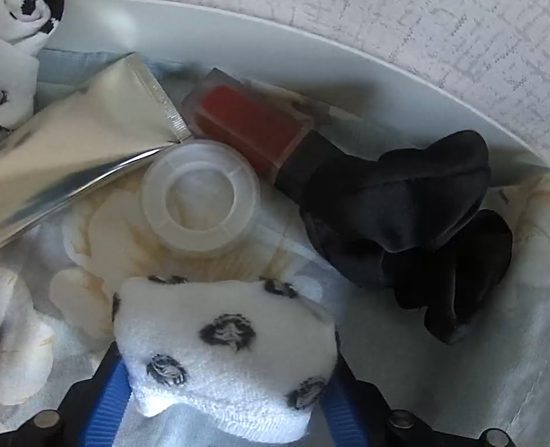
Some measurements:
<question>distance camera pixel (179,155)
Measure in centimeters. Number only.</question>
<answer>12.7</answer>
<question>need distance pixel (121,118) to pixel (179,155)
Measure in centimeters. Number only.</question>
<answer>3.1</answer>
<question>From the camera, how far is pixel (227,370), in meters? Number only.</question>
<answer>0.091</answer>
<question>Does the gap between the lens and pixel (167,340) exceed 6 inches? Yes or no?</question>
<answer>No.</answer>
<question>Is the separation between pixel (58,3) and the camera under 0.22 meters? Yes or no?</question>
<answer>Yes.</answer>
